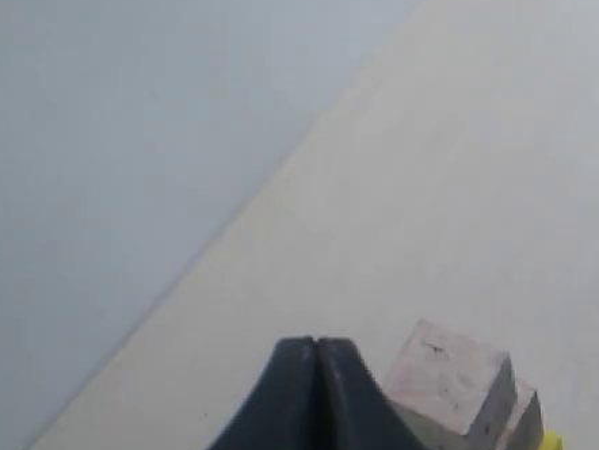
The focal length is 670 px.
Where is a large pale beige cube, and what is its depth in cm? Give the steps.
Location: (447, 385)
Endpoints: (391, 370), (506, 421)
Span in the image = sqrt((506 - 391)^2 + (421 - 370)^2) = 126 px
True span: about 5.2 cm
Depth = focal length * true span / span in the image = 670 * 5.2 / 126 = 27.7 cm
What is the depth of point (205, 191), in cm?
64.2
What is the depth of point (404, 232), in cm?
59.8
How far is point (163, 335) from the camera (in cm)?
61.3
